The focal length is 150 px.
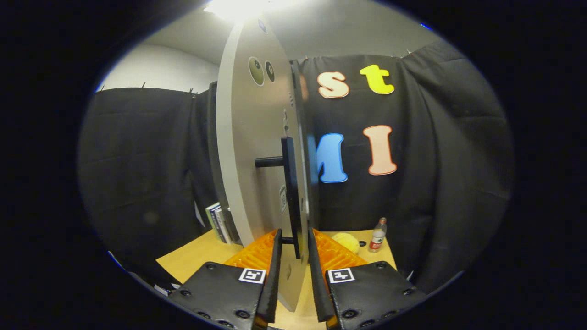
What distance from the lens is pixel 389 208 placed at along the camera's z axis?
0.755 metres

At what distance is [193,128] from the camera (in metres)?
1.014

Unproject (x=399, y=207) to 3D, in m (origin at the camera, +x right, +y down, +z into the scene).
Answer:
(0.612, 0.253, 0.725)

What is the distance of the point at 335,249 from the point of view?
93 millimetres

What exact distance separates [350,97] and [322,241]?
2.931ft

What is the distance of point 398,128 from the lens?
67.9 centimetres

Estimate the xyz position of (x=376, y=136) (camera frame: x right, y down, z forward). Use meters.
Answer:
(0.440, -0.221, 0.732)

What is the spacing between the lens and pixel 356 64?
0.684 metres

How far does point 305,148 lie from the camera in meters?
0.449

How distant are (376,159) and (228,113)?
0.819 m

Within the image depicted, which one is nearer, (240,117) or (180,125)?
(240,117)

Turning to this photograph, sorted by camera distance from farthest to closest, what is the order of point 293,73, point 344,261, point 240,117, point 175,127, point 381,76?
point 175,127
point 381,76
point 293,73
point 240,117
point 344,261

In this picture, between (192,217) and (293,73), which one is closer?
(293,73)

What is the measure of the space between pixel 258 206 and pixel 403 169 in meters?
0.855

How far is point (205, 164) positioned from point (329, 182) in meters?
0.923

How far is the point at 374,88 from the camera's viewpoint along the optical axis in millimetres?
685

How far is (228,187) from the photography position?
106 millimetres
